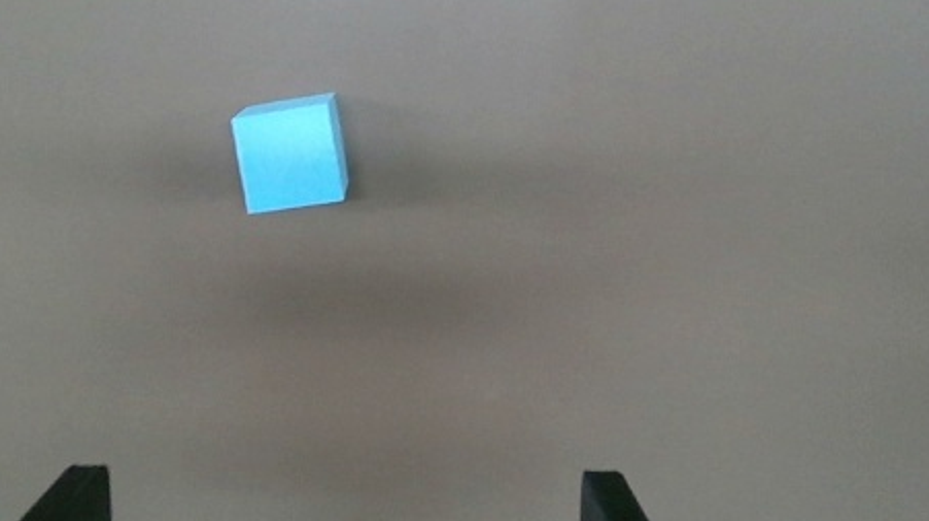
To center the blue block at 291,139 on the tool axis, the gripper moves 0.06 m to the left and 0.06 m up.
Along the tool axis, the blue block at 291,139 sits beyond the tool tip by 0.34 m.
